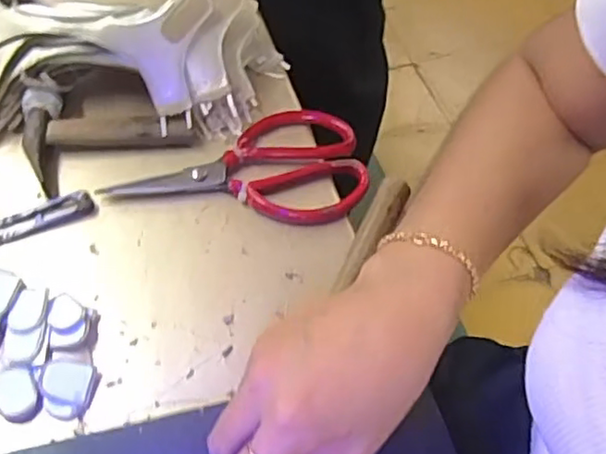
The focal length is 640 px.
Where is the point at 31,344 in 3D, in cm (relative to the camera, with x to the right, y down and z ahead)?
(-17.3, 7.5, 38.8)

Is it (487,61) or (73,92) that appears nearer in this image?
(73,92)

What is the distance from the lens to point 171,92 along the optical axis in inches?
18.93

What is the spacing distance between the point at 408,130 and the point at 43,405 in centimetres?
119.0

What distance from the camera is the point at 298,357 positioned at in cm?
29.1

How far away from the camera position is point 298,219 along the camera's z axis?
1.528ft

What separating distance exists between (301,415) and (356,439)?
1.14 inches

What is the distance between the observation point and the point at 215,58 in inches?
19.13

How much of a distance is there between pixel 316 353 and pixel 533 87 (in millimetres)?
212

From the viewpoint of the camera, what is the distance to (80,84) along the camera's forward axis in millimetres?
505

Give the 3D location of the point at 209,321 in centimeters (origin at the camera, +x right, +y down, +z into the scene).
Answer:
(-6.3, 6.3, 42.2)

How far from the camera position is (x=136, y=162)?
0.495 m

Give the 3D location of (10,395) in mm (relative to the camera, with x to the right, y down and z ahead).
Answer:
(-181, 105, 375)

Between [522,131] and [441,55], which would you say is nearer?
[522,131]

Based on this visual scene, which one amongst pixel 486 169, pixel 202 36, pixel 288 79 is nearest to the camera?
pixel 486 169

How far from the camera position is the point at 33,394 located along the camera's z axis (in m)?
0.377

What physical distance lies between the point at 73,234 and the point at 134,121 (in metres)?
0.102

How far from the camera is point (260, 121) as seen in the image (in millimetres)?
506

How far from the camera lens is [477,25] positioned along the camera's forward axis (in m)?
1.643

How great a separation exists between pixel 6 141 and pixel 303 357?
1.106 feet

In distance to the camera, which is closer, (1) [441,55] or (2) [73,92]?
(2) [73,92]

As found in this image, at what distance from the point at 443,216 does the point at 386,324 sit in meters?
0.081

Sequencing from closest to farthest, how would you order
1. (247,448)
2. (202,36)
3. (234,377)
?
(247,448)
(234,377)
(202,36)
